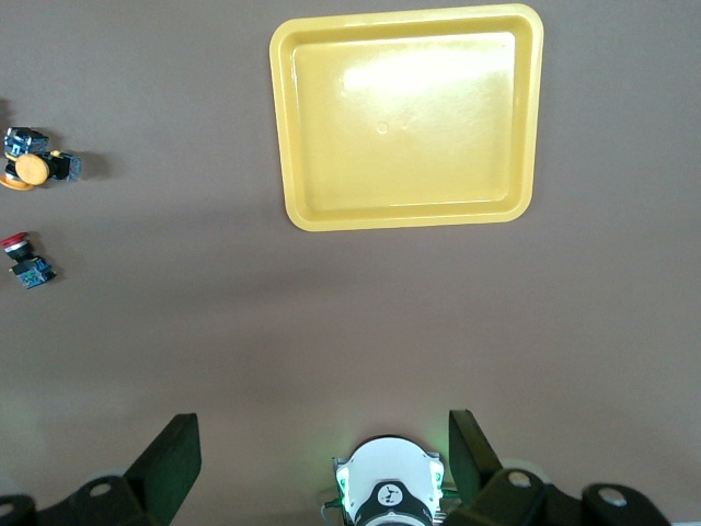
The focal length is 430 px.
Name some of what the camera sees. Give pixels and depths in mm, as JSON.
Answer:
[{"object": "yellow button", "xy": [27, 170], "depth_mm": 527}]

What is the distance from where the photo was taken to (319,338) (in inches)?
26.34

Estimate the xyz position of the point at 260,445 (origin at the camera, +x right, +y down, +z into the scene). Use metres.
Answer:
(-0.162, 0.316, 0.737)

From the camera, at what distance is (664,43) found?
0.526m

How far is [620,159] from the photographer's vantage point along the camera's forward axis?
571 millimetres

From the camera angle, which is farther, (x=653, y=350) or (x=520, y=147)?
(x=653, y=350)

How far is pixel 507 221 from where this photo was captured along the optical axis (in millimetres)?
603

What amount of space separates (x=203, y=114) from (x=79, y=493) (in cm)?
55.0

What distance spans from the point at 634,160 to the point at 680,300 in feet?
0.767

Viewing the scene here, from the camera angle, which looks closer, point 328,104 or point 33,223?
point 328,104

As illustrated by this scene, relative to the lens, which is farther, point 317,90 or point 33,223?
point 33,223

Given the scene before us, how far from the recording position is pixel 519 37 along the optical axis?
524mm

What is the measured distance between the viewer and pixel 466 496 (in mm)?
127

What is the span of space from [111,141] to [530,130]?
1.858 ft

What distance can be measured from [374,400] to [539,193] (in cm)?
41.1

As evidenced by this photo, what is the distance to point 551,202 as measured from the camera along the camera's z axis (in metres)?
0.592

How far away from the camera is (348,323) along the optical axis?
25.99 inches

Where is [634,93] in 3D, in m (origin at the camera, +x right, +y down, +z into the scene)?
(0.366, -0.222, 0.545)
